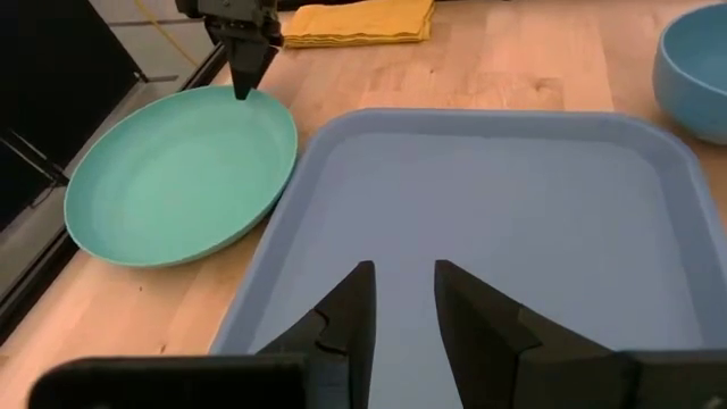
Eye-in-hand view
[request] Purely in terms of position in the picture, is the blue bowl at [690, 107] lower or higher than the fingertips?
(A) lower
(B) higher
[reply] B
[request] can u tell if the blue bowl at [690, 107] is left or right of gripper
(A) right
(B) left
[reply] A
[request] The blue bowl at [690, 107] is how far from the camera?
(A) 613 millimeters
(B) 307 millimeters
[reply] B
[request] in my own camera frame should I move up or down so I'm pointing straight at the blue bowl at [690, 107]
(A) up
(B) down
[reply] A
